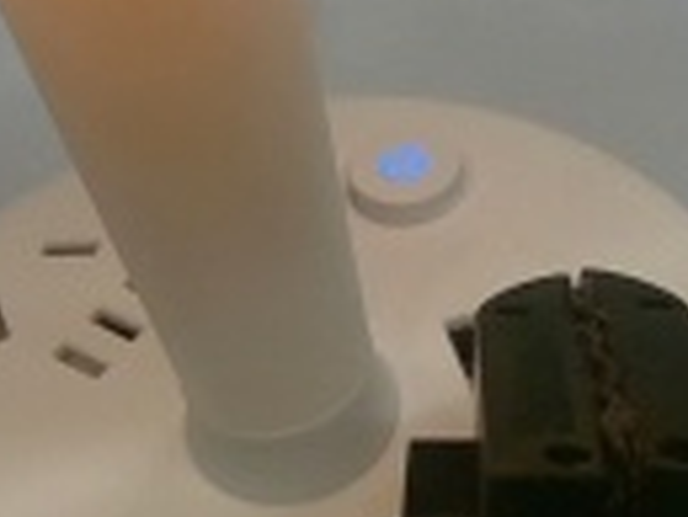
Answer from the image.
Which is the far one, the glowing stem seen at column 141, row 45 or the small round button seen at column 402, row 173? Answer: small round button
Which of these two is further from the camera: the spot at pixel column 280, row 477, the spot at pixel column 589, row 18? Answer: spot at pixel column 589, row 18
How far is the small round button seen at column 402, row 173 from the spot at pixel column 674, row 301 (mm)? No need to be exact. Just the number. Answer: 63
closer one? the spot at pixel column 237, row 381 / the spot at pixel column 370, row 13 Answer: spot at pixel column 237, row 381
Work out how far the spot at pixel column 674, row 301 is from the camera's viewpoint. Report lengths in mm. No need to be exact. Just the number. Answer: 98
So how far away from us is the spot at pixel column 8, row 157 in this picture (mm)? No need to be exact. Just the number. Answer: 221
